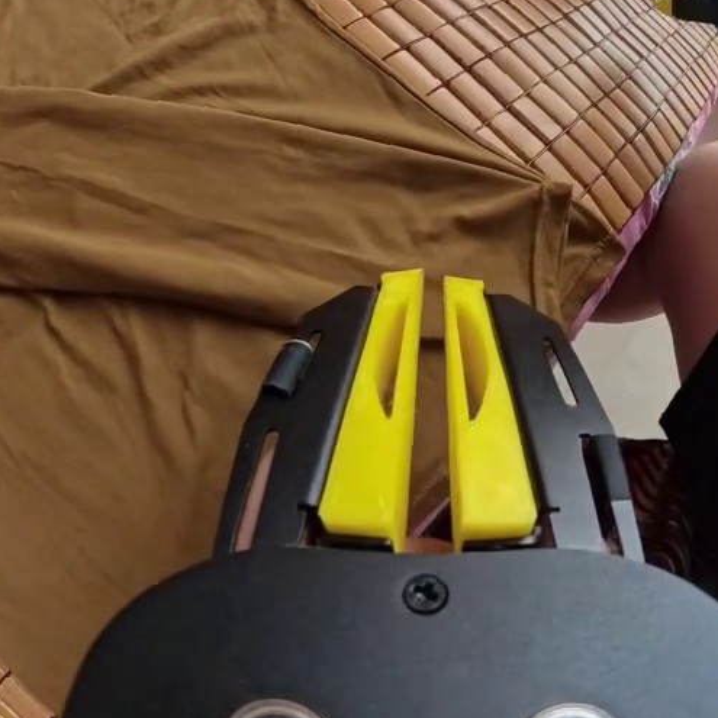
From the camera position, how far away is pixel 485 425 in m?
0.078

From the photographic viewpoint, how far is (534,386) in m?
0.081

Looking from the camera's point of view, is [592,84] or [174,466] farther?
[592,84]

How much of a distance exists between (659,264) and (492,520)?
1.147ft

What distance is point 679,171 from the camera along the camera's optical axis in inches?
10.34

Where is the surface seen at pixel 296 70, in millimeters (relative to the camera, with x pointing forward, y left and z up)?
(208, 46, 170)

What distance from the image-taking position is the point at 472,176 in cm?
20.8

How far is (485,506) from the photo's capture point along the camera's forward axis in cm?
6.7

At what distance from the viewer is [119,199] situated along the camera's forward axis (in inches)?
7.62

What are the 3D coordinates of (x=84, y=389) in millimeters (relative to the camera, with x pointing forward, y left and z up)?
(188, 139, -21)

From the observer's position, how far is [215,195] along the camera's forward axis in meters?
0.199

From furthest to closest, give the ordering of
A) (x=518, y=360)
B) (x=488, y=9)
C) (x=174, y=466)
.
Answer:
(x=488, y=9) → (x=174, y=466) → (x=518, y=360)

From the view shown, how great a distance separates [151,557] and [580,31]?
484mm

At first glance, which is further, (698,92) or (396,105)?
(698,92)

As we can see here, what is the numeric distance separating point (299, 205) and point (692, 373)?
1.028 feet

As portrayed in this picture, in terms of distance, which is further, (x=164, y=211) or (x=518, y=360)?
(x=164, y=211)

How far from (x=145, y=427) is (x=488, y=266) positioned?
0.195m

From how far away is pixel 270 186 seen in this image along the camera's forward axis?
0.203 metres

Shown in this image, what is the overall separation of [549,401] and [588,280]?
172 millimetres

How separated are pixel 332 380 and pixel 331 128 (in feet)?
0.587

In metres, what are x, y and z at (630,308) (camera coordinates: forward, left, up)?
(0.380, -0.295, 0.046)

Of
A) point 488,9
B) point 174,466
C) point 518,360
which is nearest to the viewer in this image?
point 518,360

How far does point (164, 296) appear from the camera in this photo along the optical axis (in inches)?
7.60
